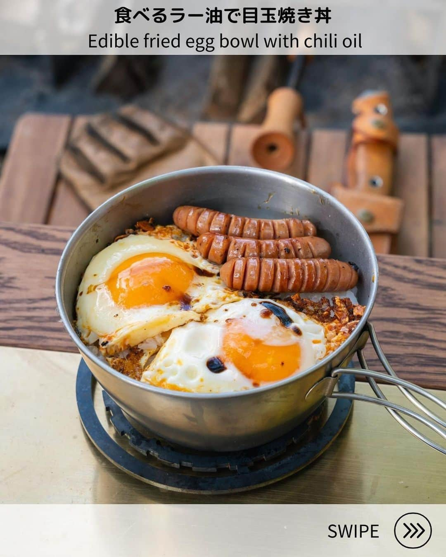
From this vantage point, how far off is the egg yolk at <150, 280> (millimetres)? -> 390 millimetres
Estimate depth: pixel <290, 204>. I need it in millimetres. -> 423 millimetres
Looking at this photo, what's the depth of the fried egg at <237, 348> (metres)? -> 0.366 metres
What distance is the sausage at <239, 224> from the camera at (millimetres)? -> 416 millimetres
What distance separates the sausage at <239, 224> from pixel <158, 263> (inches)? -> 1.7 inches
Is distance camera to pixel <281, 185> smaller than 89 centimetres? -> yes
